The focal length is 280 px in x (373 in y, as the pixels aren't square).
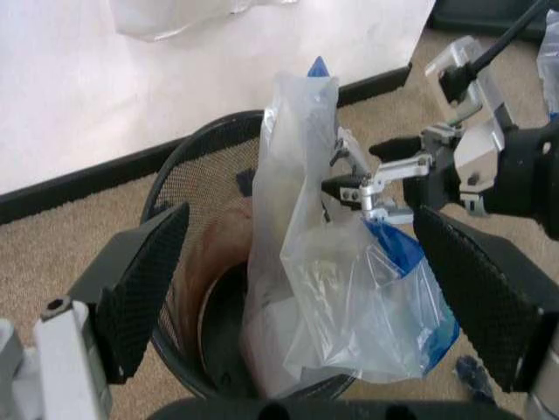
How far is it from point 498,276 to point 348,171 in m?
0.23

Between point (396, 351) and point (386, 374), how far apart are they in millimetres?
16

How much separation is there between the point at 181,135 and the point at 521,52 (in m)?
1.12

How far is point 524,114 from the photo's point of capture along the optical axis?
0.81 metres

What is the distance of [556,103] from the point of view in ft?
2.69

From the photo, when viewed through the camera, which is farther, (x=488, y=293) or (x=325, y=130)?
(x=325, y=130)

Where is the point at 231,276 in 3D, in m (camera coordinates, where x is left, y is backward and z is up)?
(0.081, -0.507, -0.086)

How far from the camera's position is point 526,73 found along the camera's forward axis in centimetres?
89.1

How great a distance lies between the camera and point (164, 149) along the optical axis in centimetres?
55.6

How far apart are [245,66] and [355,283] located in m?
0.41

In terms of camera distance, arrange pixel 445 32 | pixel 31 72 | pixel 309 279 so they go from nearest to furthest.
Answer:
pixel 309 279 → pixel 31 72 → pixel 445 32

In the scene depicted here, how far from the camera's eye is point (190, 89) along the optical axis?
19.88 inches

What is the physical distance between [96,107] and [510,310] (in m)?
0.53

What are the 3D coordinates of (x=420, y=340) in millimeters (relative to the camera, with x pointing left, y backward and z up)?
(-116, -227, -78)

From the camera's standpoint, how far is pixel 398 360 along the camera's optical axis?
0.723 ft

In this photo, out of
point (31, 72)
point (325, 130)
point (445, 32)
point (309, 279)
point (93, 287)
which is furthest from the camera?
point (445, 32)

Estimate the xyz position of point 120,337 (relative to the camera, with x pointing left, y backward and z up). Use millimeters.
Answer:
(42, -76, -25)

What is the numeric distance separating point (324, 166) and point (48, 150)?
0.45 meters

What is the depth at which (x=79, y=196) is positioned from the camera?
20.85 inches

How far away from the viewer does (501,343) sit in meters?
0.08

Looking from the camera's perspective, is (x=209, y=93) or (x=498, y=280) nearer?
(x=498, y=280)

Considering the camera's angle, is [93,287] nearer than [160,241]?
Yes

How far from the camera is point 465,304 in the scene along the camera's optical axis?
92 millimetres
